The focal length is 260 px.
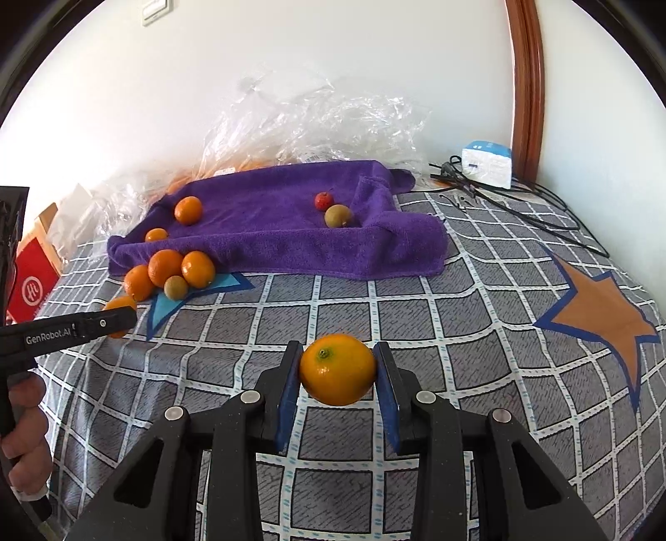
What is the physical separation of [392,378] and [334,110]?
0.45 metres

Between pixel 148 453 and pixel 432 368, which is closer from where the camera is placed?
pixel 148 453

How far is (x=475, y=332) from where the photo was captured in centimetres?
15.1

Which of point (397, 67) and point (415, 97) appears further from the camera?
point (415, 97)

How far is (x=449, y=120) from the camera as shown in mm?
421

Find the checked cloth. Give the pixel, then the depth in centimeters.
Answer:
[416,308], 17.2 centimeters

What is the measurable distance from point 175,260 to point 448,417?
0.800ft

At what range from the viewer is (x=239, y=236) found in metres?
0.20

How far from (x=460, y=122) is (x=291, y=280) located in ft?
1.63

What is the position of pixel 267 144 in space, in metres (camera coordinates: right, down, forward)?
(-0.135, -0.264, 0.421)

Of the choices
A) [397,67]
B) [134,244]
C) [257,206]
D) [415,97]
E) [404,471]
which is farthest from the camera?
[415,97]

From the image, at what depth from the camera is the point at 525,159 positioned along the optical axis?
0.42m

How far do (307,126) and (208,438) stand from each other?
480 mm

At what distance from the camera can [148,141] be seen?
424 mm

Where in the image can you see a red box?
(31, 286)

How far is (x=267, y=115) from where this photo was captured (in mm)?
392

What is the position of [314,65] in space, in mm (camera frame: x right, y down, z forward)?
(-46, -418, 360)

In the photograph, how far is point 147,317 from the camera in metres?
0.19

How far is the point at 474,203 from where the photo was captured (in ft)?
0.98
